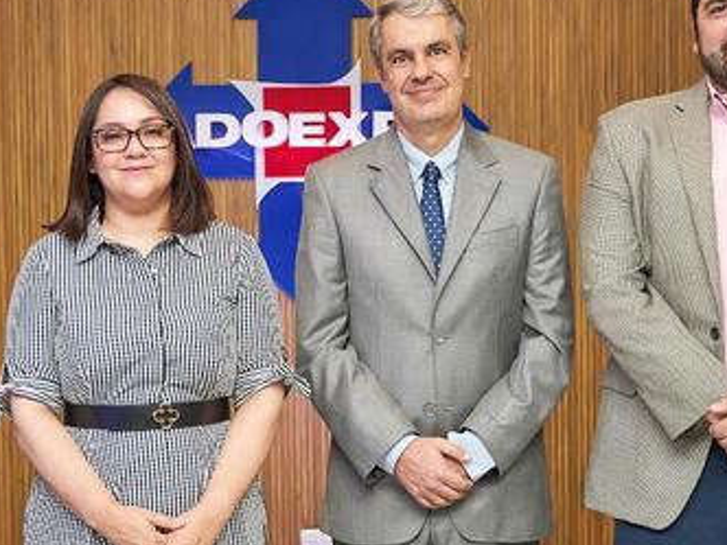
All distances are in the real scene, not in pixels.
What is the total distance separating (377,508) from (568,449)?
6.65 feet

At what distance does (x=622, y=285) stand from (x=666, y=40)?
2.18 m

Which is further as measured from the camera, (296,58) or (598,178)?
(296,58)

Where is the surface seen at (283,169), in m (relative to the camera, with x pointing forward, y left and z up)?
(4.55, 0.24, 0.31)

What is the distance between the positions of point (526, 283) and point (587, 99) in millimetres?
1922

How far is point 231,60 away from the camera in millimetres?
4568

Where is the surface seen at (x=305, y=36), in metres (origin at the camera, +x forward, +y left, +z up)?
(4.57, 0.18, 0.72)

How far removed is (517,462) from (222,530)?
0.59 meters

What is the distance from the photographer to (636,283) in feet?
8.53

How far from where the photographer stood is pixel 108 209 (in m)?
2.55

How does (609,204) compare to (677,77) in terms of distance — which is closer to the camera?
(609,204)

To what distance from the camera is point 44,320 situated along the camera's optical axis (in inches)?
97.9

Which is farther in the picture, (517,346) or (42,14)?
(42,14)

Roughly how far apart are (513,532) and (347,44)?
2.21 metres

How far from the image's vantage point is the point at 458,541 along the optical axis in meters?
2.71

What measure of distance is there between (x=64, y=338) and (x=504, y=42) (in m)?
2.44

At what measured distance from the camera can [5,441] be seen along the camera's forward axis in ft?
15.1

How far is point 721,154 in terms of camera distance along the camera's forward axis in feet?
8.57

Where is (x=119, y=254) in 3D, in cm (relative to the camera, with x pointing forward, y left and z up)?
(250, 41, 3)

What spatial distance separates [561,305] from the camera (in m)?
2.77

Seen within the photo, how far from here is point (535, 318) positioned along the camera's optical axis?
2770 millimetres
